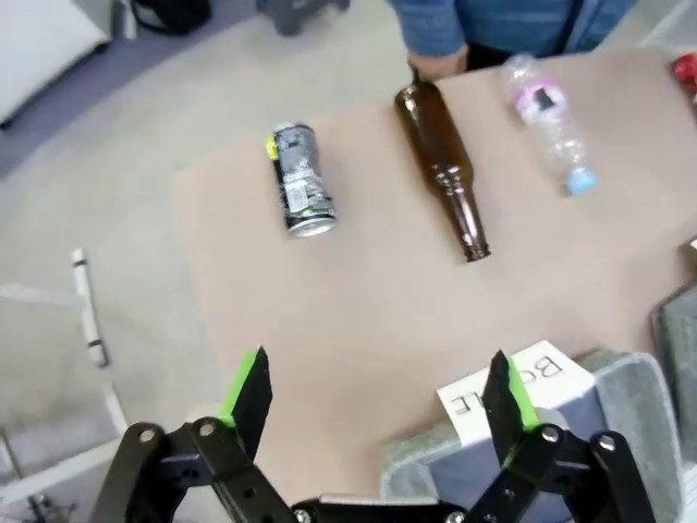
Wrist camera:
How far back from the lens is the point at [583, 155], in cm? The camera is 40.2 cm from the point at [583, 155].
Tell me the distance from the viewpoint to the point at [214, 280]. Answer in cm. Maybe 42.8 cm.
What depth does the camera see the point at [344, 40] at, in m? Roughly 1.420 m from the viewpoint.
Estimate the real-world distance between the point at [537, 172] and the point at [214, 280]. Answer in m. Around 0.386 m.
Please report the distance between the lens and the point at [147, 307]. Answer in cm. Maybe 137.2 cm.
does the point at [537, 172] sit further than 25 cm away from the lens Yes.
